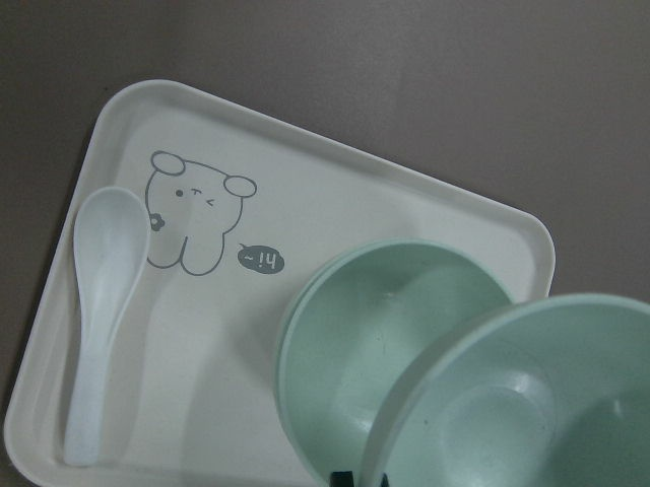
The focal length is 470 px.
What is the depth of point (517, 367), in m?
0.19
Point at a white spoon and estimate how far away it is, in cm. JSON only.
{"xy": [112, 225], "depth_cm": 24.2}
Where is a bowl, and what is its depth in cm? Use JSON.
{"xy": [371, 309], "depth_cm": 28.0}
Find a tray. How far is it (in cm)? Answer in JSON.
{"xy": [254, 198], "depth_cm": 28.1}
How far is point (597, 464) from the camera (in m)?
0.19
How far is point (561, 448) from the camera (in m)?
0.20
